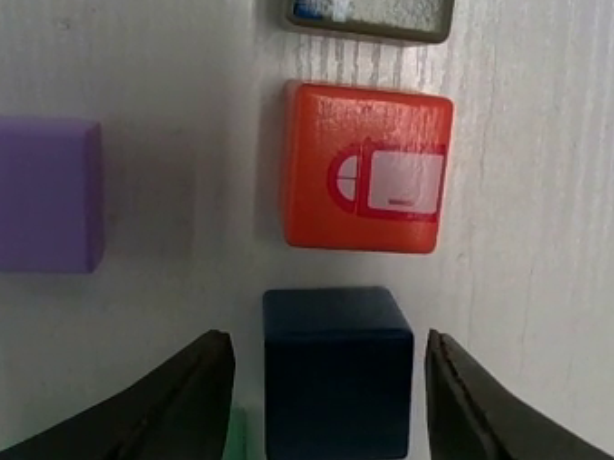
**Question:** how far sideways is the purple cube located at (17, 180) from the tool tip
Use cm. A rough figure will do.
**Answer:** 6 cm to the left, approximately.

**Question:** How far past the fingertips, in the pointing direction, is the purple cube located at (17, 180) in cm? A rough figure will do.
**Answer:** Around 2 cm to go.

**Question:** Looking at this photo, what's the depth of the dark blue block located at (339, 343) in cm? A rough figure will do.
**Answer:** Roughly 14 cm from the viewpoint.

